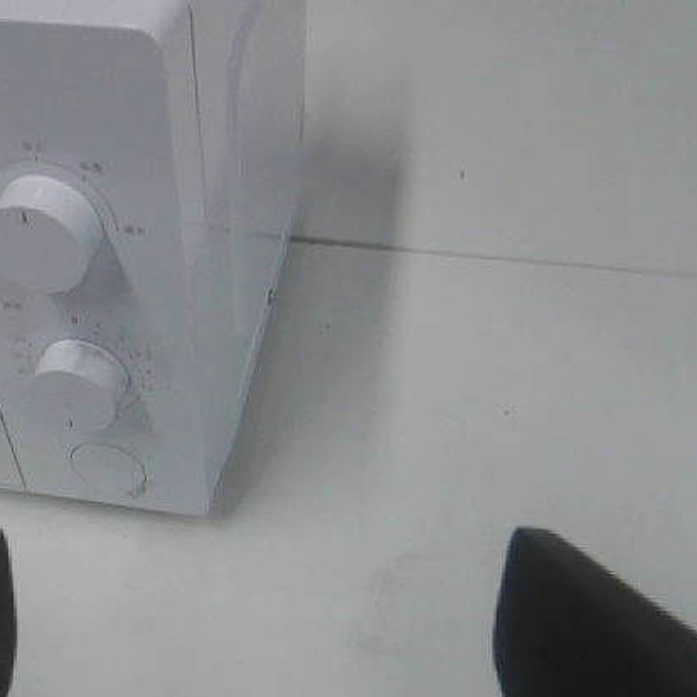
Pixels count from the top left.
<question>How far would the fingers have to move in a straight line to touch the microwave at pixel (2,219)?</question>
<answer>0.193 m.</answer>
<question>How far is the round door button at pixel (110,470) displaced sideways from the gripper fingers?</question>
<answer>Left: 0.059 m.</answer>
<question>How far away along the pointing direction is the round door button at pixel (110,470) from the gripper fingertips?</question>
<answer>0.243 m.</answer>
